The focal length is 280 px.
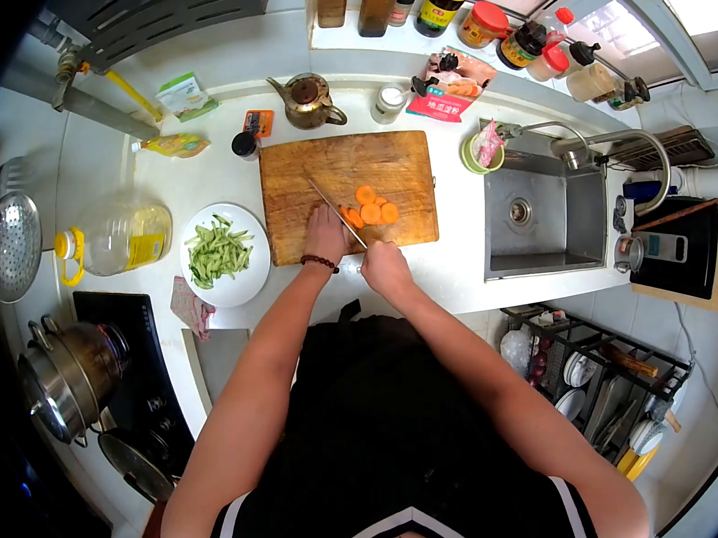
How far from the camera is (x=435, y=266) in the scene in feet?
2.233

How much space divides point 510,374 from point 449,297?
39.5cm

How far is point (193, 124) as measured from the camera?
1.803 feet

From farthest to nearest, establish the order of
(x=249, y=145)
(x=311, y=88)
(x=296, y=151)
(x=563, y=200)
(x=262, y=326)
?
(x=563, y=200) > (x=296, y=151) > (x=249, y=145) > (x=311, y=88) > (x=262, y=326)

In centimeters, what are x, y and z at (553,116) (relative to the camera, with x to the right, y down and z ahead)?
(57.9, -46.8, 60.0)

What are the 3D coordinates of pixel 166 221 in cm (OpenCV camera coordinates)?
(-48.1, -11.1, 56.5)

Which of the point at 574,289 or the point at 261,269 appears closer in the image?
the point at 261,269

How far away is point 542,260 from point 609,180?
44.4cm

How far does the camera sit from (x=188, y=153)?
0.541m

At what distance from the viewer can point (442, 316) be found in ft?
1.363

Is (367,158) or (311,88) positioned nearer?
(311,88)

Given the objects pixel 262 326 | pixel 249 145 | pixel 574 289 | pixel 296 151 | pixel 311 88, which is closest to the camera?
pixel 262 326

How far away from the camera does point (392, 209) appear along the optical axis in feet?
2.021

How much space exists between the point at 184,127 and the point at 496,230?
1.034 metres

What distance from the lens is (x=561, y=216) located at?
91.8 cm

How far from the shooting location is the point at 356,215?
23.63 inches

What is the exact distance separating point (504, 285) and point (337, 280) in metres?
0.461

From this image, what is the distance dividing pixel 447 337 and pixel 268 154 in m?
0.522

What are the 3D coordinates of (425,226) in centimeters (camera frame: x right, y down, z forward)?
(15.6, -9.9, 63.7)

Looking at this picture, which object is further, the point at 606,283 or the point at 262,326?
the point at 606,283

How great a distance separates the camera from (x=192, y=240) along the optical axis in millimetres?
591

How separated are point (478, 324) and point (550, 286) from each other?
89.7 centimetres

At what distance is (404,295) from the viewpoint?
0.447 meters
